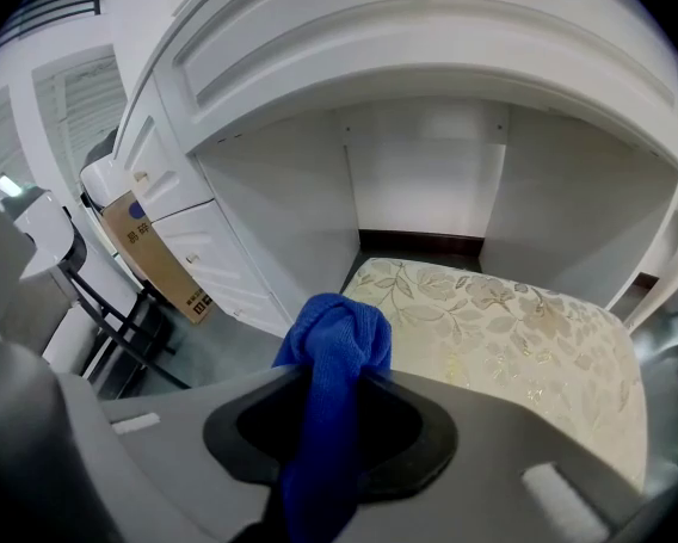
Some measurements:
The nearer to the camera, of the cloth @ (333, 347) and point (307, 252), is the cloth @ (333, 347).
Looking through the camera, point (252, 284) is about 34.7 cm away.
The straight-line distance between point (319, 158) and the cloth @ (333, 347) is 51.3 cm.
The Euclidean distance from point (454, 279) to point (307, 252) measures 37.6 cm.
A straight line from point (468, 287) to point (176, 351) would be 105.4 cm long.
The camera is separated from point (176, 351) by 61.8 cm.
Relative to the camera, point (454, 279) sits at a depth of 14.3 cm.
